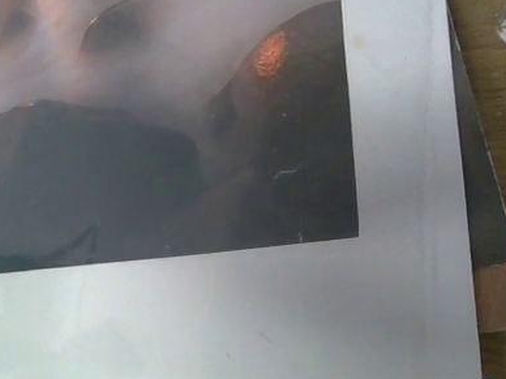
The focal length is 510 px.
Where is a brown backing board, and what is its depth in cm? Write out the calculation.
Position in the image: (496, 294)
Edge pixels: (491, 265), (500, 331)
Size in pixels = sqrt((500 - 491)**2 + (331 - 265)**2) = 67 px
Physical size ~ 1.5 cm
Depth = focal length * physical size / size in pixels = 510 * 1.5 / 67 = 11.4 cm
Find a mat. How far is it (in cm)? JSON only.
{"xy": [200, 341], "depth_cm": 15.7}
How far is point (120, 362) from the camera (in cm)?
17.3
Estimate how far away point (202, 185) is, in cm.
15.9
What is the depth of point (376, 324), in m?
0.13
